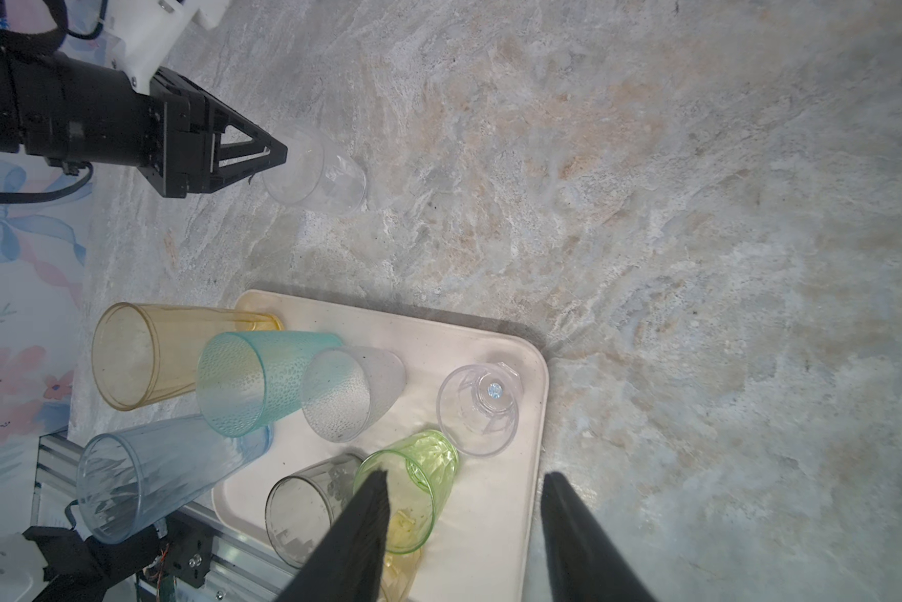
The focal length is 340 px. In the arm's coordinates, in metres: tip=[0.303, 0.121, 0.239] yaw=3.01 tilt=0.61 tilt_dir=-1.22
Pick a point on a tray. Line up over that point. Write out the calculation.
Tray: at (476, 549)
Spot straight below the gripper: (549, 374)
Gap right in the picture ≈ -0.070 m
Gap up in the picture ≈ -0.162 m
Picture right, in the arm's axes = (cos(yaw), sin(yaw)) = (cos(3.01), sin(3.01)) = (-0.991, 0.131)
Picture up, in the arm's axes = (-sin(yaw), cos(yaw)) = (-0.131, -0.991)
Move = gap right × picture right + gap up × picture up = -0.070 × (-0.991, 0.131) + (-0.162) × (-0.131, -0.991) = (0.091, 0.151) m
Target = tip + move = (0.303, 0.121) + (0.091, 0.151) = (0.394, 0.272) m
Distance to move = √(0.091² + 0.151²) = 0.176 m
Lined up already (within 0.02 m)? 0.176 ≥ 0.02, so no
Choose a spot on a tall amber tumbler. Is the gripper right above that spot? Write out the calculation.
Tall amber tumbler: at (148, 340)
Spot straight below the gripper: (549, 374)
Gap right in the picture ≈ -0.310 m
Gap up in the picture ≈ 0.025 m
Picture right, in the arm's axes = (cos(yaw), sin(yaw)) = (cos(3.01), sin(3.01)) = (-0.991, 0.131)
Picture up, in the arm's axes = (-sin(yaw), cos(yaw)) = (-0.131, -0.991)
Move = gap right × picture right + gap up × picture up = -0.310 × (-0.991, 0.131) + 0.025 × (-0.131, -0.991) = (0.304, -0.065) m
Target = tip + move = (0.303, 0.121) + (0.304, -0.065) = (0.607, 0.056) m
Distance to move = √(0.304² + (-0.065)²) = 0.311 m
Lined up (within 0.02 m)? 0.311 ≥ 0.02, so no
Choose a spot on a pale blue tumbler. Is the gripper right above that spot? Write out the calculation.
Pale blue tumbler: at (148, 466)
Spot straight below the gripper: (549, 374)
Gap right in the picture ≈ -0.320 m
Gap up in the picture ≈ -0.075 m
Picture right, in the arm's axes = (cos(yaw), sin(yaw)) = (cos(3.01), sin(3.01)) = (-0.991, 0.131)
Picture up, in the arm's axes = (-sin(yaw), cos(yaw)) = (-0.131, -0.991)
Move = gap right × picture right + gap up × picture up = -0.320 × (-0.991, 0.131) + (-0.075) × (-0.131, -0.991) = (0.327, 0.032) m
Target = tip + move = (0.303, 0.121) + (0.327, 0.032) = (0.630, 0.153) m
Distance to move = √(0.327² + 0.032²) = 0.329 m
Lined up (within 0.02 m)? 0.329 ≥ 0.02, so no
